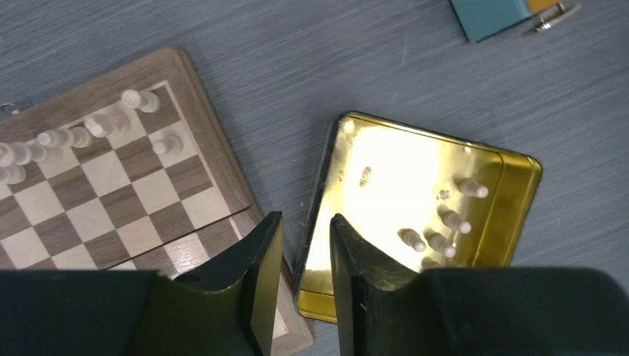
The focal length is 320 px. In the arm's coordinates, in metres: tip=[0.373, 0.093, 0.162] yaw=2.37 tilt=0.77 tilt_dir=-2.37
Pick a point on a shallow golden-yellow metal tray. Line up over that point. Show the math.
Shallow golden-yellow metal tray: pixel (396, 166)
Going straight down, the gripper lands at: (302, 184)
Offset right in the picture ≈ 0.086 m
Offset up in the picture ≈ 0.016 m
Picture right, in the arm's axes = (cos(yaw), sin(yaw)) = (cos(2.37), sin(2.37)) = (-0.717, 0.697)
Picture up, in the arm's axes = (-sin(yaw), cos(yaw)) = (-0.697, -0.717)
Move = offset right × picture right + offset up × picture up = 0.086 × (-0.717, 0.697) + 0.016 × (-0.697, -0.717) = (-0.073, 0.048) m
Target = tip + move = (0.373, 0.093) + (-0.073, 0.048) = (0.300, 0.141) m
Length of the move = √((-0.073)² + 0.048²) = 0.087 m
Lined up before moving (within 0.02 m)? 0.087 ≥ 0.02, so no
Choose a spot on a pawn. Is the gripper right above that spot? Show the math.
Pawn: pixel (142, 100)
Going straight down, the gripper lands at: (302, 184)
Offset right in the picture ≈ -0.116 m
Offset up in the picture ≈ 0.067 m
Picture right, in the arm's axes = (cos(yaw), sin(yaw)) = (cos(2.37), sin(2.37)) = (-0.717, 0.697)
Picture up, in the arm's axes = (-sin(yaw), cos(yaw)) = (-0.697, -0.717)
Move = offset right × picture right + offset up × picture up = -0.116 × (-0.717, 0.697) + 0.067 × (-0.697, -0.717) = (0.036, -0.129) m
Target = tip + move = (0.373, 0.093) + (0.036, -0.129) = (0.409, -0.036) m
Length of the move = √(0.036² + (-0.129)²) = 0.134 m
Lined up (within 0.02 m)? 0.134 ≥ 0.02, so no
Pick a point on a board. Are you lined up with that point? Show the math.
Board: pixel (125, 208)
Going straight down, the gripper lands at: (302, 184)
Offset right in the picture ≈ -0.149 m
Offset up in the picture ≈ -0.016 m
Picture right, in the arm's axes = (cos(yaw), sin(yaw)) = (cos(2.37), sin(2.37)) = (-0.717, 0.697)
Picture up, in the arm's axes = (-sin(yaw), cos(yaw)) = (-0.697, -0.717)
Move = offset right × picture right + offset up × picture up = -0.149 × (-0.717, 0.697) + (-0.016) × (-0.697, -0.717) = (0.118, -0.092) m
Target = tip + move = (0.373, 0.093) + (0.118, -0.092) = (0.491, 0.001) m
Length of the move = √(0.118² + (-0.092)²) = 0.150 m
Lined up (within 0.02 m)? 0.150 ≥ 0.02, so no
